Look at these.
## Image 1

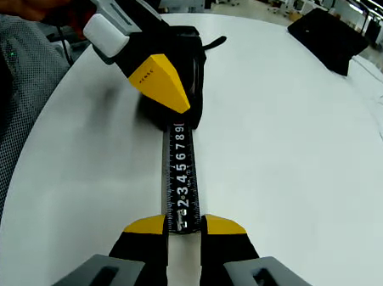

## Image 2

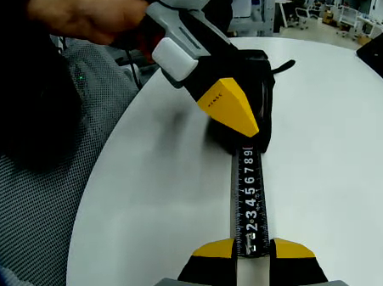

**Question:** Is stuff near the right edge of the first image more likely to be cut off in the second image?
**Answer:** yes

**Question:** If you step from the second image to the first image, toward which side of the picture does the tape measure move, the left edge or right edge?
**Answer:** left edge

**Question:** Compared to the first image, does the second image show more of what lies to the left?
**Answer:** yes

